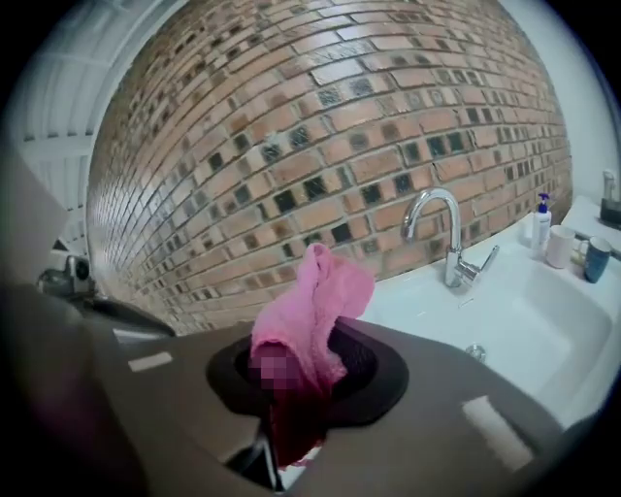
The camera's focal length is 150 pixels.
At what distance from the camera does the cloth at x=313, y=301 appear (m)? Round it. Approximately 0.09 m.
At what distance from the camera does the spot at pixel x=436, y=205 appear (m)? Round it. Approximately 0.29 m.
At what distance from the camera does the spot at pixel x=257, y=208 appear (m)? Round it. Approximately 0.35 m.
